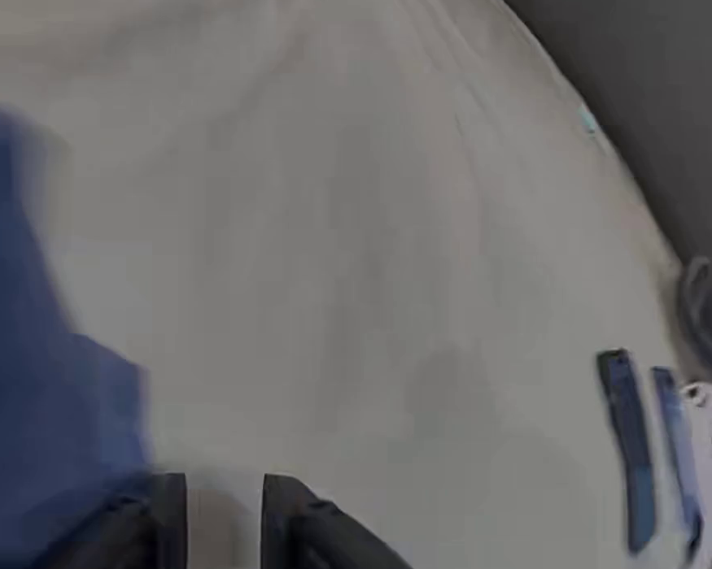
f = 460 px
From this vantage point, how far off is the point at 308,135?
18.0 centimeters
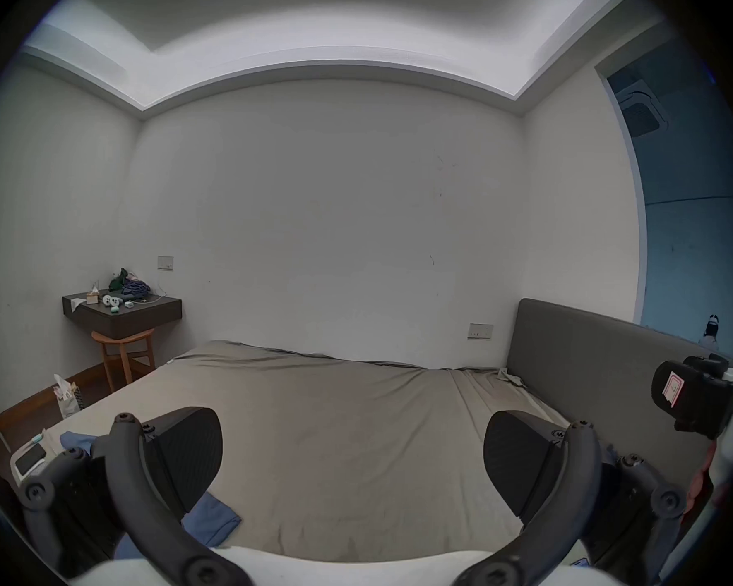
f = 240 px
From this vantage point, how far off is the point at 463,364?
141.4 centimeters
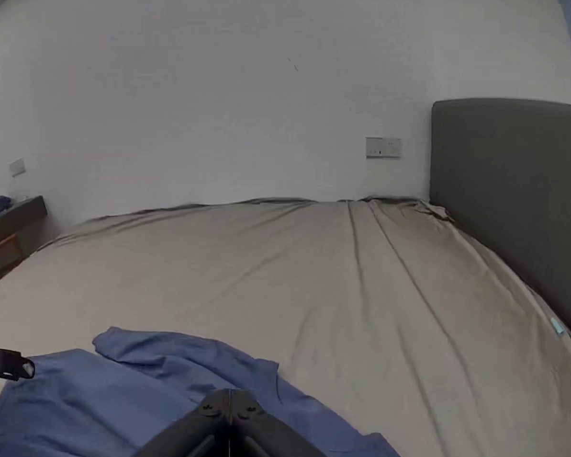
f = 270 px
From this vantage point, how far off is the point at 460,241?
86.5 centimeters
